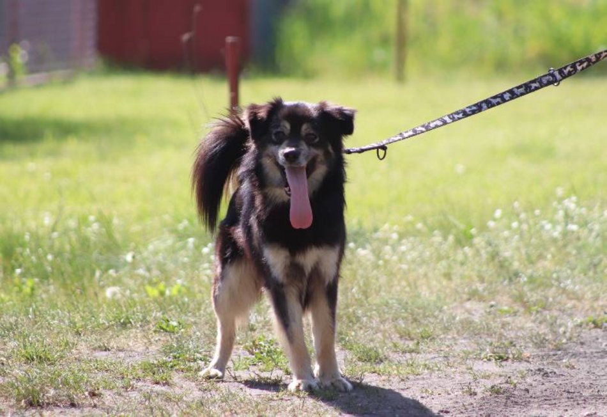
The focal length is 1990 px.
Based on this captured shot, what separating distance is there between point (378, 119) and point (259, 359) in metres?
18.4

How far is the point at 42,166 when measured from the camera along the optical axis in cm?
2380

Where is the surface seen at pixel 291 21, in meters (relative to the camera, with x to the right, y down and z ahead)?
(-0.28, -4.21, 44.78)

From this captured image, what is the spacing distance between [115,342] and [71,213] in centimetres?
673

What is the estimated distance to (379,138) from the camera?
86.6 feet

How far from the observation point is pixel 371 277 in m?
14.2

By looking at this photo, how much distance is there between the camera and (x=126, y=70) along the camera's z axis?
147ft

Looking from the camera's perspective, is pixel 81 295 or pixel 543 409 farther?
pixel 81 295

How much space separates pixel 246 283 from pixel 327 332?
758 millimetres

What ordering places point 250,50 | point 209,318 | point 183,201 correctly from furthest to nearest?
point 250,50 > point 183,201 > point 209,318

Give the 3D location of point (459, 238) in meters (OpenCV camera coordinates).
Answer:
(1.25, 0.24, 15.84)

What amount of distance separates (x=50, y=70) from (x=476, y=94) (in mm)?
14049

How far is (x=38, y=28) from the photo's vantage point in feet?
158

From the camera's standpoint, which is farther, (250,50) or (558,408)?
(250,50)

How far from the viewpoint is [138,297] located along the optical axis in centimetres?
1365

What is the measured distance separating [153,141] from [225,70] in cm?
1605

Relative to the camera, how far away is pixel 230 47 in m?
14.6

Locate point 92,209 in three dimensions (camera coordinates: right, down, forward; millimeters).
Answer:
(-2022, 9, 19031)

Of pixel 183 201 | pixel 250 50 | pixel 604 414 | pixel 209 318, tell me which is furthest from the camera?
pixel 250 50

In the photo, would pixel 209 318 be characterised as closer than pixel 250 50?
Yes

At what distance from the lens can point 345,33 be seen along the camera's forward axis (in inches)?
1710

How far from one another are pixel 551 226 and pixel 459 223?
0.84m

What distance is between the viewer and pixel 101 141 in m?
27.6
